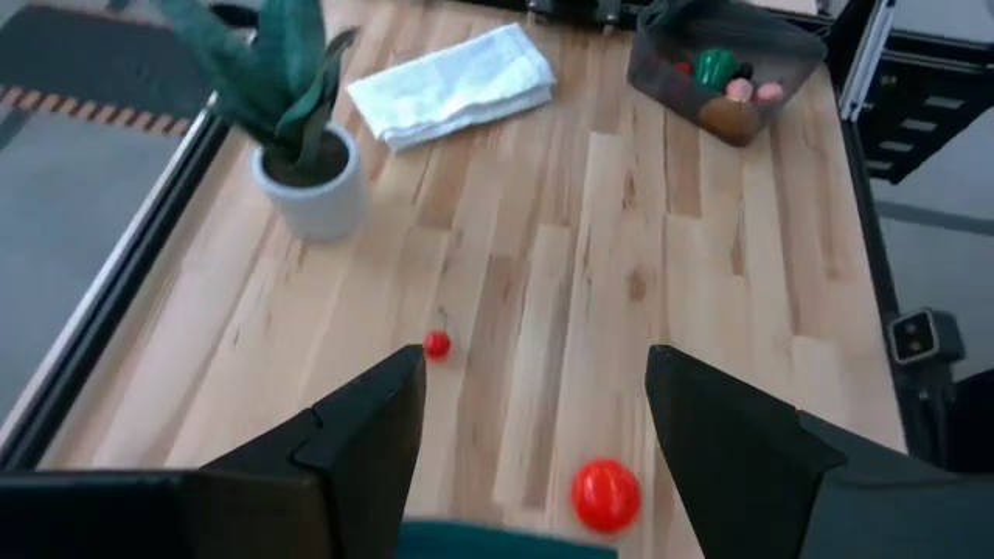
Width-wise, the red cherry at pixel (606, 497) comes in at 5.2 centimetres.
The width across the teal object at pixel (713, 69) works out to 4.5 centimetres.
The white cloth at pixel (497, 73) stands 2.1 centimetres high.
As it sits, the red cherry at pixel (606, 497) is 4.0 centimetres tall.
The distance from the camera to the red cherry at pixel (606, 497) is 38.3 centimetres.
